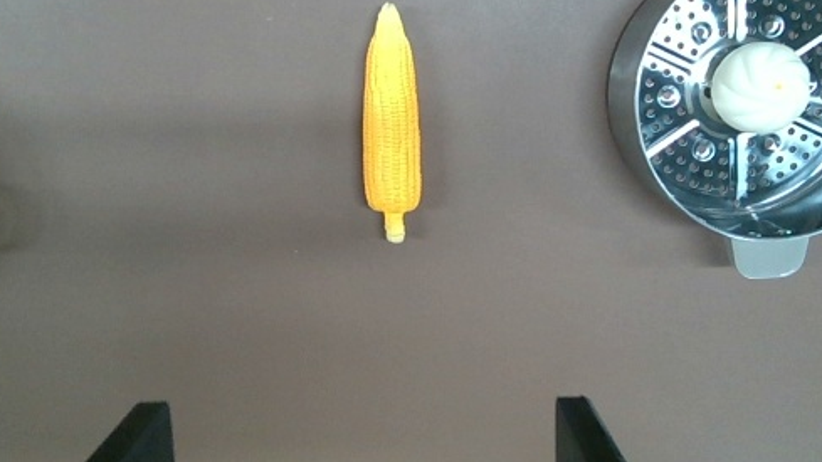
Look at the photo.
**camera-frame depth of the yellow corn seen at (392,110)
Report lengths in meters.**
0.547 m

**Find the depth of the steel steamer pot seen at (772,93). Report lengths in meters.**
0.540 m

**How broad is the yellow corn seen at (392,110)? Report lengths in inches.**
1.9 in

